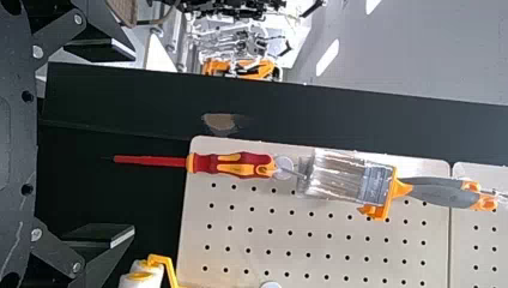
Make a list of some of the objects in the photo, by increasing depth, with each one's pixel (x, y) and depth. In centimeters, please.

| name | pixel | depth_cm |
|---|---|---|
| red yellow screwdriver | [243, 165] | 29.5 |
| beige pegboard | [236, 233] | 37.2 |
| beige pegboard | [478, 240] | 39.3 |

